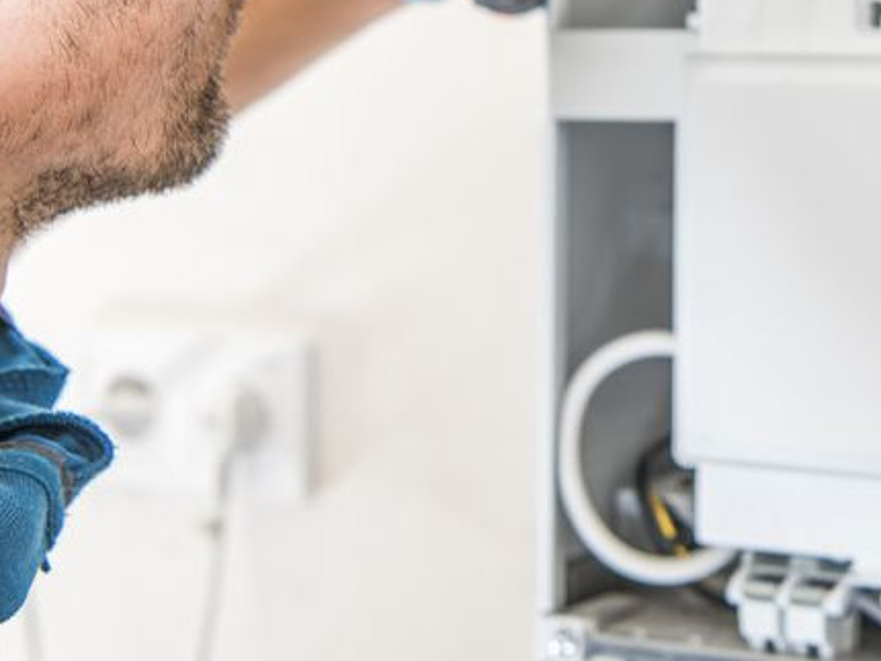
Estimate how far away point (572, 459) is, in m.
0.860
